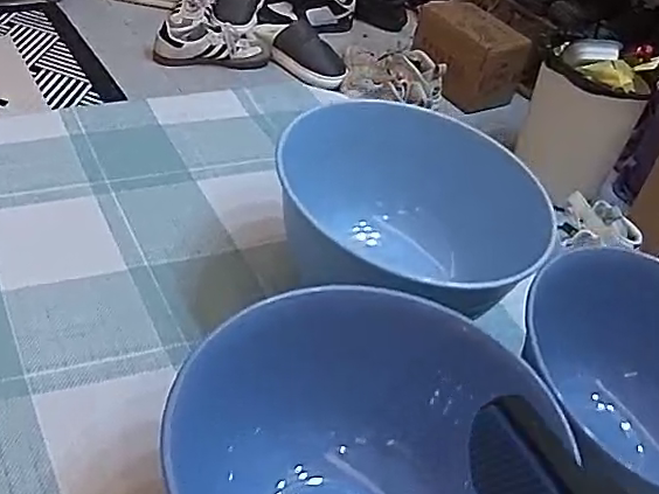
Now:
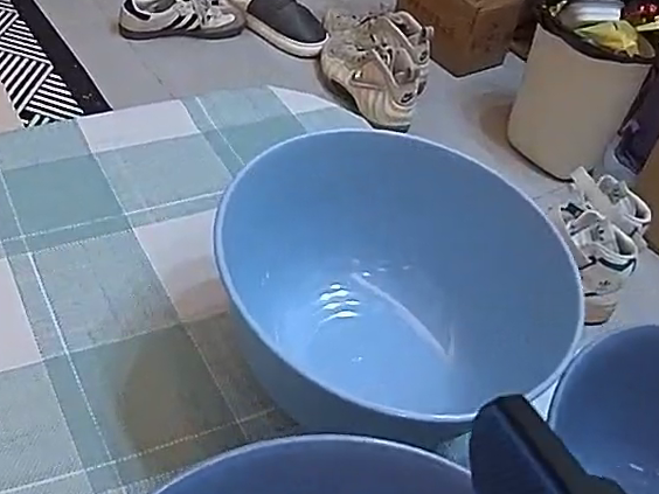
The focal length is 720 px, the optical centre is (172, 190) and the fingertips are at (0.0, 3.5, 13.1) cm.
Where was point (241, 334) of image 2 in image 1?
[290, 250]
